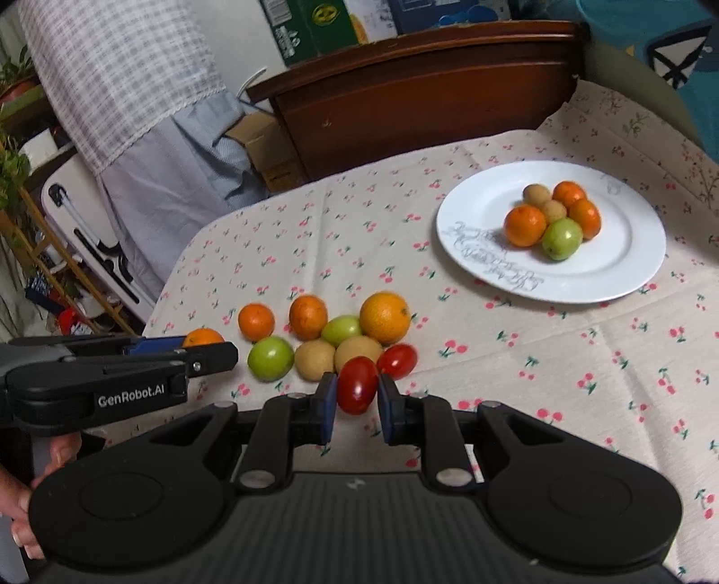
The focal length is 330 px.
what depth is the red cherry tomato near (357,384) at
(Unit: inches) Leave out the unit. 5.6
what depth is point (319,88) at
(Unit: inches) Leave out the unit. 15.6
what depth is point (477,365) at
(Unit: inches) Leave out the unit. 7.3
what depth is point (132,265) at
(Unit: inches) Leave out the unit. 27.4
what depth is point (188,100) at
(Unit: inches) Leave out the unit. 20.5
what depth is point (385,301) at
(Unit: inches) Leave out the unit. 8.2
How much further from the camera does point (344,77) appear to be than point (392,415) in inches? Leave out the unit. 11.0
